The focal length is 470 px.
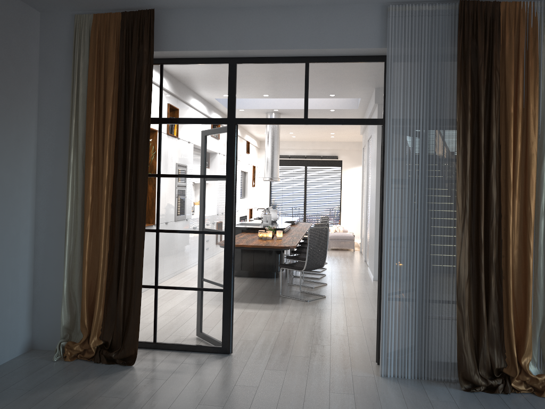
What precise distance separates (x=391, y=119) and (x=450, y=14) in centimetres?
96

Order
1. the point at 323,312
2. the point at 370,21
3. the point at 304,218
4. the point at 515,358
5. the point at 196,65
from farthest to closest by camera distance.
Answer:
the point at 304,218
the point at 323,312
the point at 196,65
the point at 370,21
the point at 515,358

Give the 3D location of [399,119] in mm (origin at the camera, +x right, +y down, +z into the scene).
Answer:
(1043, -600, 3877)

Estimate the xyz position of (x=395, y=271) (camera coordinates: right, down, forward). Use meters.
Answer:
(1.01, 0.65, 3.87)

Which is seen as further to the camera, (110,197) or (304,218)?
(304,218)

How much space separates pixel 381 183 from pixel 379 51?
3.71 feet

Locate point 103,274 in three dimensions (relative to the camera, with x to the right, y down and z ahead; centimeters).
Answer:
(-147, 72, 410)

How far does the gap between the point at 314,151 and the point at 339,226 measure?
3200mm

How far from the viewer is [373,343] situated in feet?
15.4

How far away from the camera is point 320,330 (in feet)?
16.7

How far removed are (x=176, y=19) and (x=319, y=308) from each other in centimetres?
387

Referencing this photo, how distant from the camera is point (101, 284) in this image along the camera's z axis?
407 cm

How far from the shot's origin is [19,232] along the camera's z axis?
411 centimetres

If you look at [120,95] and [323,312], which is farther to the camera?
[323,312]

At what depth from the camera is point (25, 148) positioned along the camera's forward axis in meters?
4.16

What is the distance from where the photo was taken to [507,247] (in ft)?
12.0

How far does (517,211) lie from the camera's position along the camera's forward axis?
3.69 m

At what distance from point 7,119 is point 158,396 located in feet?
8.34

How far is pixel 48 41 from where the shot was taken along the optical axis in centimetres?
430

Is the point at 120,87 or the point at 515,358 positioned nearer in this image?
the point at 515,358

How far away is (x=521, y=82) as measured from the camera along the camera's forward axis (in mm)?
3705

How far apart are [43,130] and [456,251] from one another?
3.72m

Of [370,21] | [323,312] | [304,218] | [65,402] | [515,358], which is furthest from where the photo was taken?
[304,218]
